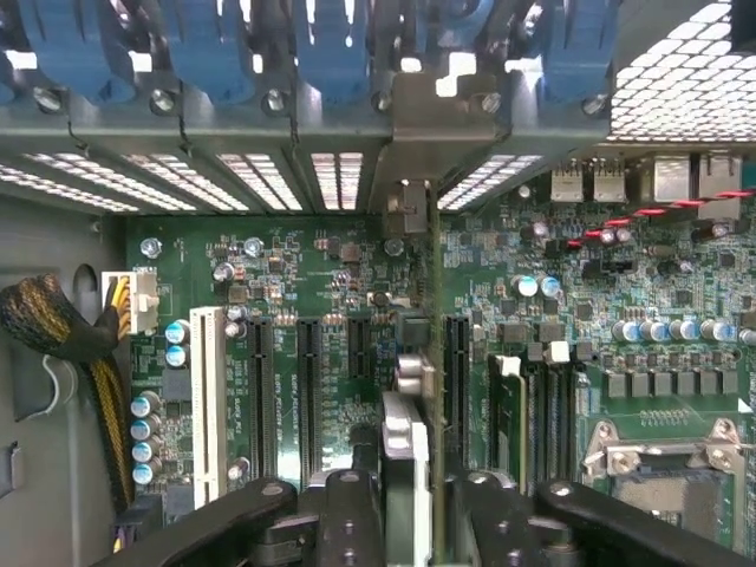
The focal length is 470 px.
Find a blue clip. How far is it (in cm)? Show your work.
Pixel: (330, 58)
Opposite edges: (297, 53), (368, 50)
Apparent size = sqrt((368 - 297)^2 + (53 - 50)^2) = 71 px
Physical size: about 1.2 cm
Depth = focal length * physical size / apparent size = 470 * 1.2 / 71 = 7.9 cm
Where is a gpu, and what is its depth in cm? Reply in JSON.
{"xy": [410, 379], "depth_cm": 14.3}
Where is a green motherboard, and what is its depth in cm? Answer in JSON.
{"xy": [330, 272], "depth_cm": 19.6}
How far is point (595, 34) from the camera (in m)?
0.07
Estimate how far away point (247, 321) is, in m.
0.19
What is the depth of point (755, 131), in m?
0.15
